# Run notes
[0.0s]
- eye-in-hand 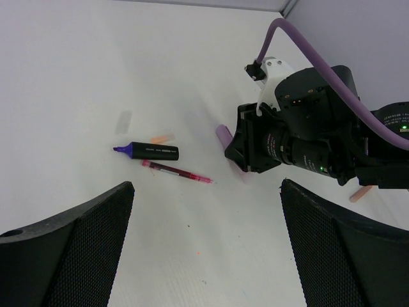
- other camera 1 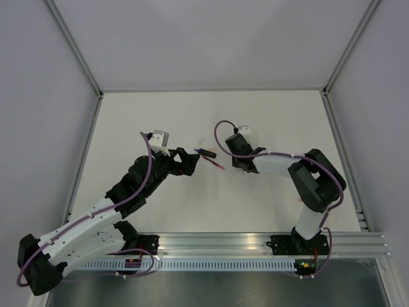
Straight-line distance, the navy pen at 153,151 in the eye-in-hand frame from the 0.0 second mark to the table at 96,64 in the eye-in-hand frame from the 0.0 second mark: 198 millimetres.
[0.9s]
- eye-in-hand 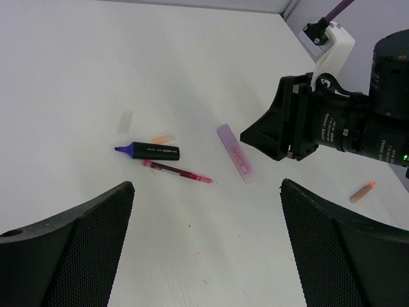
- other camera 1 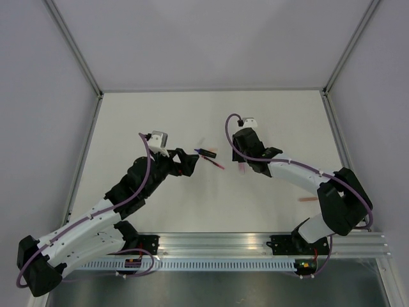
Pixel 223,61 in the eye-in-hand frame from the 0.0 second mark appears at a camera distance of 573 millimetres.
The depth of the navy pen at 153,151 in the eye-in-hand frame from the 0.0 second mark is 385 millimetres.
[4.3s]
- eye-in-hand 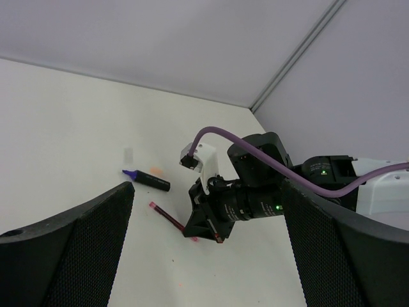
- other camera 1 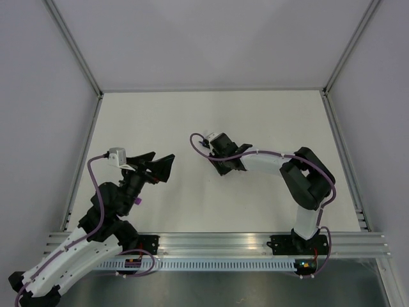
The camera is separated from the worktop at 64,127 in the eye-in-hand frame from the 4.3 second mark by 484 millimetres.
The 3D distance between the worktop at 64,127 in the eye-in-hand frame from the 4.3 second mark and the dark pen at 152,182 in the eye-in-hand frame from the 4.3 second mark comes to 201 millimetres.
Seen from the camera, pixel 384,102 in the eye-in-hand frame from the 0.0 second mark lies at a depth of 666 millimetres.
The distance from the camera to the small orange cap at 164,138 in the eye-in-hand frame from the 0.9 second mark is 420 millimetres.
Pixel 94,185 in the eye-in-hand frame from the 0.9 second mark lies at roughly 344 millimetres from the camera.
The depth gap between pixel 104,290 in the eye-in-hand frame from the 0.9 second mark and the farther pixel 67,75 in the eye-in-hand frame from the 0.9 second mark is 298 millimetres.
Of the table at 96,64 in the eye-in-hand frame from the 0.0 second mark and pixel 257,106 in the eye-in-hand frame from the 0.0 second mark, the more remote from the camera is the table at 96,64 in the eye-in-hand frame from the 0.0 second mark.
